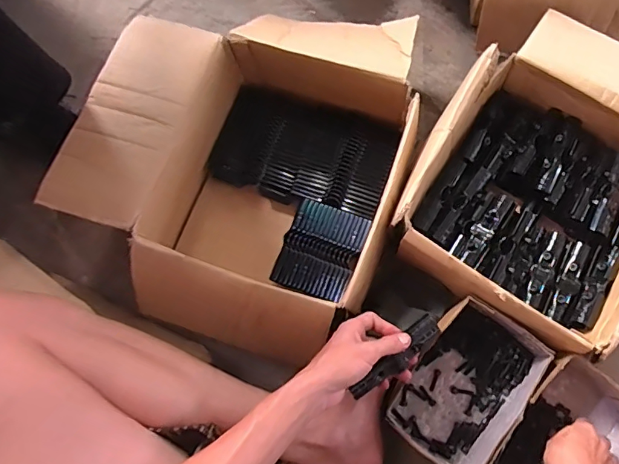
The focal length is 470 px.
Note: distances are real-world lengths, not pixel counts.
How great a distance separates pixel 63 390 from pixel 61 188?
11.29 inches

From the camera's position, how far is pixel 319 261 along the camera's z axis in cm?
69.4

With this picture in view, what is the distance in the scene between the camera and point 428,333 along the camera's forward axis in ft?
1.857

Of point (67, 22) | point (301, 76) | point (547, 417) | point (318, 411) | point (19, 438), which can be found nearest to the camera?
point (19, 438)

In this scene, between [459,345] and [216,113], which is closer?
[459,345]

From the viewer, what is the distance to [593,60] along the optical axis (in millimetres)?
622

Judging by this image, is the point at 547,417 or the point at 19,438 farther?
the point at 547,417

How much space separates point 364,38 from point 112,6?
482mm

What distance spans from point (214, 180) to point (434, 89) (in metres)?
0.392

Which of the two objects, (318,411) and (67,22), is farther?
(67,22)

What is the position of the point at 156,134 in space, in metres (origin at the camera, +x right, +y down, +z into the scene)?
(-0.190, -0.126, 0.645)

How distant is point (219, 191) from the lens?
2.501ft

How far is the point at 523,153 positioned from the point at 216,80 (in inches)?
17.97

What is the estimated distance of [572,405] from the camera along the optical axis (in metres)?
0.624

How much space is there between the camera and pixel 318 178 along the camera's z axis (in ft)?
2.359

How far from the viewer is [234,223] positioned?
761mm

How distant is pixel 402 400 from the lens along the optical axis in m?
0.660

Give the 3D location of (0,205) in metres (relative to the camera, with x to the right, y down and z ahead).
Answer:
(-0.496, -0.045, 0.867)

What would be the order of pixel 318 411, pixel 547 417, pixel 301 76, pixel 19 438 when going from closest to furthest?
1. pixel 19 438
2. pixel 318 411
3. pixel 547 417
4. pixel 301 76

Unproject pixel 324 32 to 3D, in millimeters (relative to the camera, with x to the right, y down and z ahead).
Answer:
(27, -299, 710)

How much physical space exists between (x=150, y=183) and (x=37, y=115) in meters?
0.201

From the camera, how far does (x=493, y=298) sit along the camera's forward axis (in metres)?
0.564

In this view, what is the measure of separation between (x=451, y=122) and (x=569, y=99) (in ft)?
0.646
